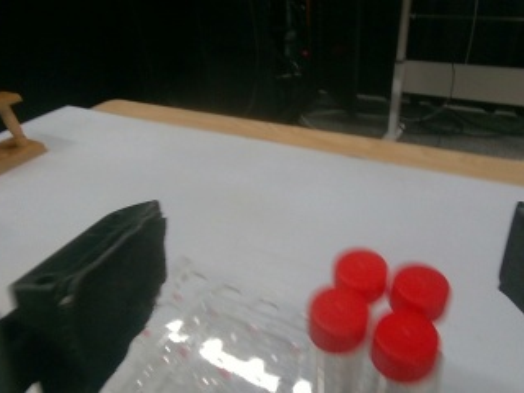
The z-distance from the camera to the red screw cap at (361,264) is 133 millimeters.
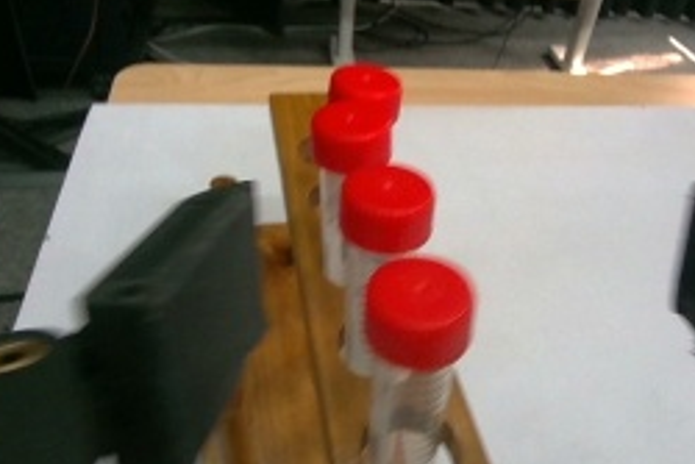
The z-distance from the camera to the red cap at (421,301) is 110 millimeters.
